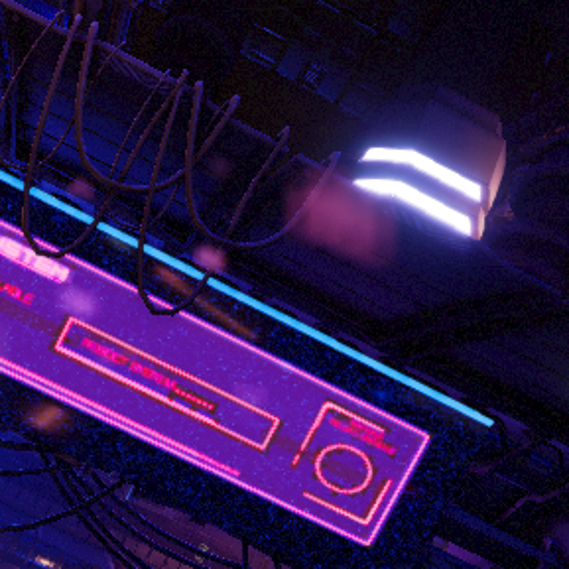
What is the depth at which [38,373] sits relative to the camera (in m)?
11.4

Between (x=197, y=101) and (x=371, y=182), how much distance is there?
126ft

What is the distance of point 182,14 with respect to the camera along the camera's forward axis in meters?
54.1

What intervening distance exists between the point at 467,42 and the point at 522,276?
218 ft

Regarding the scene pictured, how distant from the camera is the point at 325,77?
72.3 meters

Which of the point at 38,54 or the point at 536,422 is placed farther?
the point at 536,422

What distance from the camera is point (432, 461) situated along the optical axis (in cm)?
1351

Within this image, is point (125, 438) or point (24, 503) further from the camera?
point (24, 503)

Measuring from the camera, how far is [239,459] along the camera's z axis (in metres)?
12.5

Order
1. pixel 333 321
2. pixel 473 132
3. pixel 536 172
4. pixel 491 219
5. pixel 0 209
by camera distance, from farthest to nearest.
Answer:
pixel 491 219
pixel 473 132
pixel 536 172
pixel 333 321
pixel 0 209

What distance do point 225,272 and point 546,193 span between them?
11049 millimetres

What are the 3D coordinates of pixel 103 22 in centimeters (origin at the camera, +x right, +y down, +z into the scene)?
(-677, -974, 2242)

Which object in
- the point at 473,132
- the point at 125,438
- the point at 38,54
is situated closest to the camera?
the point at 38,54

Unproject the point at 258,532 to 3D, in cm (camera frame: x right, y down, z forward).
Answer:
(-61, 496, 1282)

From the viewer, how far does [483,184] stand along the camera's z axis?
1823 inches

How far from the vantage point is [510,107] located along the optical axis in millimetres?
75030

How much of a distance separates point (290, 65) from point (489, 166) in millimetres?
32489

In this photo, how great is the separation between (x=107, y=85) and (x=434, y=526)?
10.7 m

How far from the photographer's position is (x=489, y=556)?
50.5ft

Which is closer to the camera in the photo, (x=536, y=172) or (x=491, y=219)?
(x=536, y=172)

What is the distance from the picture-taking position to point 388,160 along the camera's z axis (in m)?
44.9

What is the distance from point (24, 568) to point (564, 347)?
3000 centimetres

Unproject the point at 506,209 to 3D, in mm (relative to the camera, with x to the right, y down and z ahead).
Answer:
(16637, -5887, 54054)
